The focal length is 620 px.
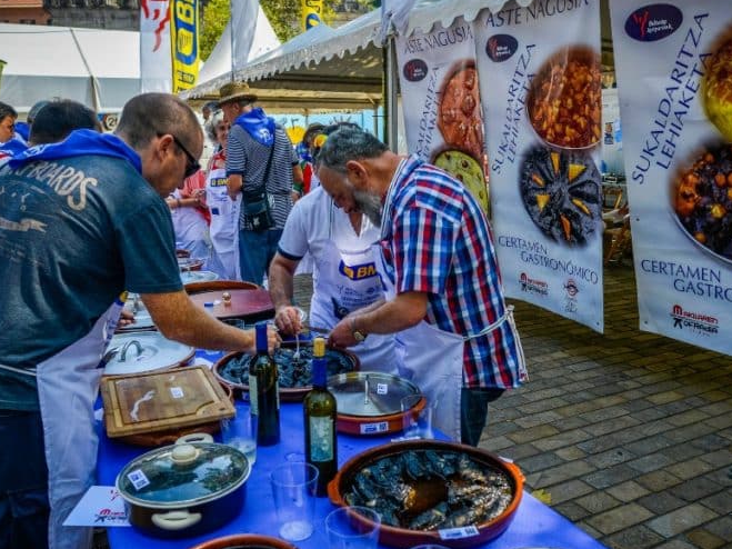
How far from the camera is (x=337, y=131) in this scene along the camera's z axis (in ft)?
8.21

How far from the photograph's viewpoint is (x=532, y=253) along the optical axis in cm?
499

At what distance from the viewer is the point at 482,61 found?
4.95m

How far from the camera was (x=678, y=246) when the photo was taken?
3669mm

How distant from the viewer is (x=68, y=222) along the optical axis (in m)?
1.72

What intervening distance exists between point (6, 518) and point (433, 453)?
1.23m

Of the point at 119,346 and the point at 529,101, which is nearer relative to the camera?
the point at 119,346

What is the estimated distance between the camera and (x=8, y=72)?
63.0ft

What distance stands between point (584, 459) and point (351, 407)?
2.28 metres

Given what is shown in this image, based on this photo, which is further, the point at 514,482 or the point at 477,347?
the point at 477,347

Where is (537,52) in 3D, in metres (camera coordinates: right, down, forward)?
(1.23, -1.58, 4.47)

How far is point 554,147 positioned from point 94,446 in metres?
3.72

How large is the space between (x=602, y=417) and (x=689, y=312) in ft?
3.51

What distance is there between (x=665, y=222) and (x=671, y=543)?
184 cm

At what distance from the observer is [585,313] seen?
454 centimetres

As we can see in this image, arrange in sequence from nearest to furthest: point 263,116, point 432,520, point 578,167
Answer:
point 432,520 < point 578,167 < point 263,116

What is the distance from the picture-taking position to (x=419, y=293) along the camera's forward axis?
2.18 meters

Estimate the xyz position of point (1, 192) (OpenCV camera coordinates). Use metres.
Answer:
(-1.03, -0.23, 1.81)

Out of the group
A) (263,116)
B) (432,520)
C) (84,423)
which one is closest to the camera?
(432,520)

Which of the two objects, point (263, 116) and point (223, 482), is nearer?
point (223, 482)

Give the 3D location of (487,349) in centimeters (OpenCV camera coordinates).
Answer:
(46, 29, 233)

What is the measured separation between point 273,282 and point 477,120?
2.79m

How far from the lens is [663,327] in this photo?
3.86m
